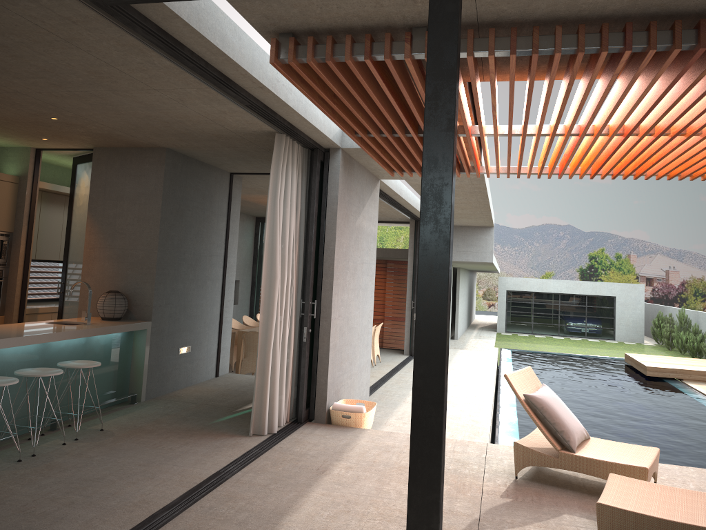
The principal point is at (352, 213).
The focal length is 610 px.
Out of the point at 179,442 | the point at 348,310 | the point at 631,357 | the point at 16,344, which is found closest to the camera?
the point at 16,344

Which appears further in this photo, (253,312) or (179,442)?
(253,312)

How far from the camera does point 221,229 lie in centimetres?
873

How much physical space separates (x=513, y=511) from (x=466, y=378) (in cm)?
758

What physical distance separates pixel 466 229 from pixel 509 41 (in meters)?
12.9

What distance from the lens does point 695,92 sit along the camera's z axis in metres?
3.77

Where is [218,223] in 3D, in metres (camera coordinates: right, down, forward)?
(-1.91, 0.13, 8.63)

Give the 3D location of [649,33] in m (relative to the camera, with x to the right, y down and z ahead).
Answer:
(1.47, -0.89, 3.03)

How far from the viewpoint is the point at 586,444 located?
16.9 ft

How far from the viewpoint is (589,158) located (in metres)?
6.01

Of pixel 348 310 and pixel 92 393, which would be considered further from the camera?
pixel 348 310

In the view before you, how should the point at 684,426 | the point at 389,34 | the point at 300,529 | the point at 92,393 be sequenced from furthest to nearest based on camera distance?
1. the point at 684,426
2. the point at 92,393
3. the point at 300,529
4. the point at 389,34

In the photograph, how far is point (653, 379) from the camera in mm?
12965

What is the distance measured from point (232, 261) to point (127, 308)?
2176 mm

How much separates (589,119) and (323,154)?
3.18 m

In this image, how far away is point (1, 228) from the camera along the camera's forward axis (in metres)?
7.46

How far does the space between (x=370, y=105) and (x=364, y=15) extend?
121cm

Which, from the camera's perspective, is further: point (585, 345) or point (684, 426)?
point (585, 345)

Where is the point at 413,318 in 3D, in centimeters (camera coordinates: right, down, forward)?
(144, 249, 1451)

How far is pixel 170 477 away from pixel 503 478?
2.64 meters

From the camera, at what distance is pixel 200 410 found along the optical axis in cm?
665

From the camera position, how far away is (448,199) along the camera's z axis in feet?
7.79

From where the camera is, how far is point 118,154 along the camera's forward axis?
7.41m
